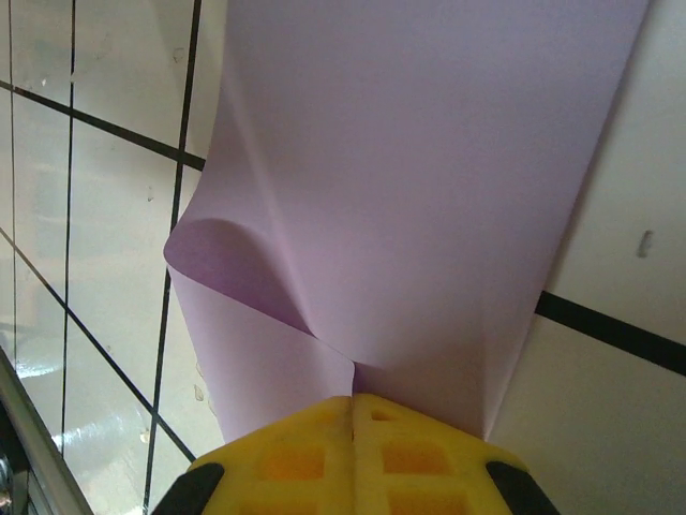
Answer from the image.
So is the surface at <483, 411> further from the camera than 100 millimetres, would you say? Reply YES or NO.
NO.
So is the paper at pixel <429, 161> further from the camera than 40 millimetres, would you say? Reply YES or NO.
YES.
So is the surface at <424, 20> further from the camera than 38 millimetres, would you say? Reply YES or NO.
YES.
So is the surface at <133, 394> further from the camera than 100 millimetres, would you say? Reply YES or NO.
YES.
So is the surface at <46, 366> further from the camera than 400 millimetres, would you say? Reply YES or NO.
NO.
So is the surface at <206, 252> further from the camera than 80 millimetres, would you say? Reply YES or NO.
YES.
From the viewpoint of this shot, is the surface at <404, 225> under 200 millimetres away? Reply YES or NO.
YES.
Depth of the surface at <390, 121> from the viewer (mm)? Reply in plain English.
Approximately 84 millimetres.
